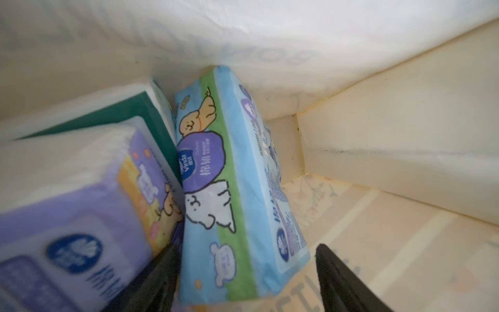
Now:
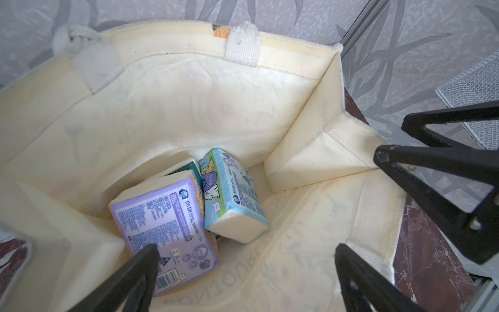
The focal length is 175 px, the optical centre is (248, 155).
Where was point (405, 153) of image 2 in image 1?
moved
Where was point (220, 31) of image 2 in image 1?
out of view
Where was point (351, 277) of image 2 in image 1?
on the gripper
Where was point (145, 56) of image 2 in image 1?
out of view
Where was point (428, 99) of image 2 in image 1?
out of view
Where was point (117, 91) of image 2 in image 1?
out of view
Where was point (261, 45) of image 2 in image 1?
out of view
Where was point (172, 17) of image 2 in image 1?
out of view
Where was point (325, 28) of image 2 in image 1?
out of view
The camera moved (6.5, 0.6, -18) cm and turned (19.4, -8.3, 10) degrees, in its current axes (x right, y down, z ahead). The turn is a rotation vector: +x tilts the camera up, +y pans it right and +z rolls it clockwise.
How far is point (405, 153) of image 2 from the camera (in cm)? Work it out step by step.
In image 1: it moved, so can't triangulate
Depth by eye ≈ 12.2 cm
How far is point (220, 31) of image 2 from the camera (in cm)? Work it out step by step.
In image 1: out of view, so can't triangulate
Depth by eye ≈ 19.2 cm
